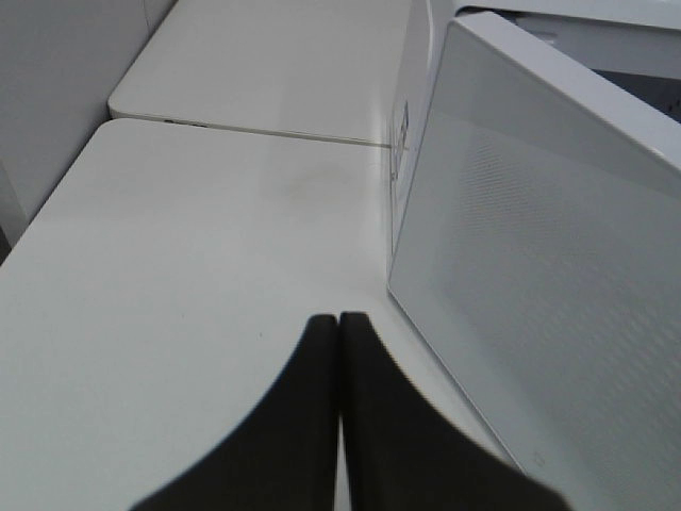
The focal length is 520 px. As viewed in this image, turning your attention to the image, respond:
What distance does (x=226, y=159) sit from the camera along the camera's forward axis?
0.605 meters

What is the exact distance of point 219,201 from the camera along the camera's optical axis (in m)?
0.552

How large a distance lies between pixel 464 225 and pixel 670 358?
0.141 meters

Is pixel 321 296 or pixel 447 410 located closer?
pixel 447 410

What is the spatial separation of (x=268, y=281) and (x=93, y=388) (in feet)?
0.532

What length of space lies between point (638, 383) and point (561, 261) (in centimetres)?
6.9

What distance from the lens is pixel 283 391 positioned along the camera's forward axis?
0.281 ft

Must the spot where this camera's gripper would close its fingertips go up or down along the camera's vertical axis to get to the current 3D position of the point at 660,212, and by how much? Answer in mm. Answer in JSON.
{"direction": "up", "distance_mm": 40}

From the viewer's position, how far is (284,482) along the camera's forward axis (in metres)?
0.061

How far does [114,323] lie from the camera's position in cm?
43.6

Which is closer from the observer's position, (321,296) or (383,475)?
(383,475)

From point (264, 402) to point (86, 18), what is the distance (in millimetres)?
625

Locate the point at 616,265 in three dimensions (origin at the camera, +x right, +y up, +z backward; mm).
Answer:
(134, -16, -254)

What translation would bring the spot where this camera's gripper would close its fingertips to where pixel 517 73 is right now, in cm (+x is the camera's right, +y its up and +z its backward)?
(8.8, 10.9, -13.9)

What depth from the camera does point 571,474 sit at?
0.324 meters

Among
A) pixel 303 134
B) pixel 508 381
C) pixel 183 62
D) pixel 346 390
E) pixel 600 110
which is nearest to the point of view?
pixel 346 390

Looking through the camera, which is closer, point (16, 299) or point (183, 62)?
point (16, 299)

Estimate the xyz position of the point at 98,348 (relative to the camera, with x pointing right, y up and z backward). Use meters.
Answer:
(-0.189, -0.092, -0.418)

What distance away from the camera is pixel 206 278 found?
0.476 m

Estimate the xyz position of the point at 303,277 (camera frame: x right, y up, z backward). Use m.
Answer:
(-0.032, -0.042, -0.485)

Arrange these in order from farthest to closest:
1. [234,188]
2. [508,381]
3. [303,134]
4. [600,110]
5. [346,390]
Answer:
[303,134] → [234,188] → [508,381] → [600,110] → [346,390]

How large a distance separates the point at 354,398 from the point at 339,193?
19.52 inches

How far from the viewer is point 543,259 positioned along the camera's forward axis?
11.64 inches

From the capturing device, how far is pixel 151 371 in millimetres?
407

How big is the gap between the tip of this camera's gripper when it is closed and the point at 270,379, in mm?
303

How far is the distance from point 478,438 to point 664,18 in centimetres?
29.3

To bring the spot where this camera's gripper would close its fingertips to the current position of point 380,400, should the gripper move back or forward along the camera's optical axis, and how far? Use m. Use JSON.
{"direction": "back", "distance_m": 0.039}
